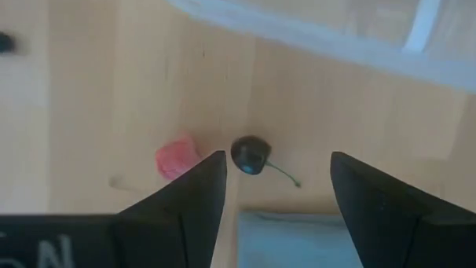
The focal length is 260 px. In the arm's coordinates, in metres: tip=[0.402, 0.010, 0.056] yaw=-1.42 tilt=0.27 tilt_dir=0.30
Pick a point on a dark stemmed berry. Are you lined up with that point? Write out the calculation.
Dark stemmed berry: at (251, 156)
Going straight down, the gripper lands at: (271, 148)
Offset right in the image: about -0.012 m
Offset up in the image: about -0.004 m
Image right, in the arm's axes = (cos(yaw), sin(yaw)) = (cos(-1.42), sin(-1.42)) = (0.150, -0.989)
Image up, in the arm's axes = (-sin(yaw), cos(yaw)) = (0.989, 0.150)
Move = offset right * image right + offset up * image up = -0.012 * (0.150, -0.989) + (-0.004) * (0.989, 0.150) = (-0.006, 0.011) m
Goal = tip + move = (0.402, 0.010) + (-0.006, 0.011) = (0.396, 0.021) m
Distance to move = sqrt((-0.006)^2 + 0.011^2) = 0.013 m
Lined up (within 0.02 m)? 0.013 < 0.02, so yes
